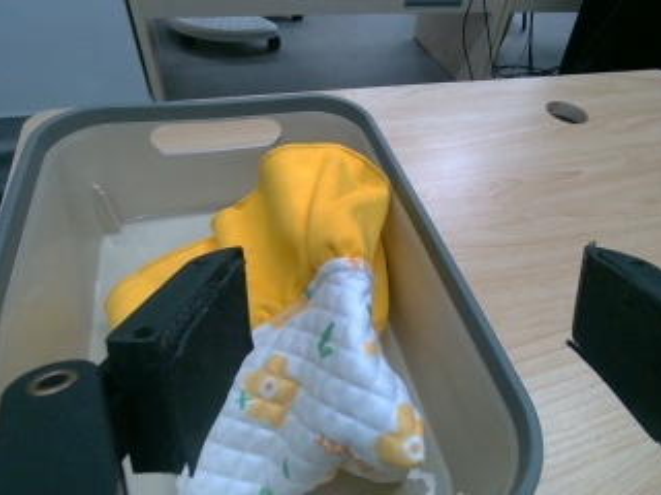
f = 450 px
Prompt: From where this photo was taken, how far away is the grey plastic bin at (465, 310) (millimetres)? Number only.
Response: 194

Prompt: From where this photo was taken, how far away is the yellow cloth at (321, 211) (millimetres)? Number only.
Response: 212

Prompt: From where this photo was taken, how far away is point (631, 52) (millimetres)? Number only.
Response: 1178

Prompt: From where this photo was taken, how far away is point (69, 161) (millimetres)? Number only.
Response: 275

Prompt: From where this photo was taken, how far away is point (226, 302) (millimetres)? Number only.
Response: 86

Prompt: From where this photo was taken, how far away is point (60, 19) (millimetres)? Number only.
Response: 1216

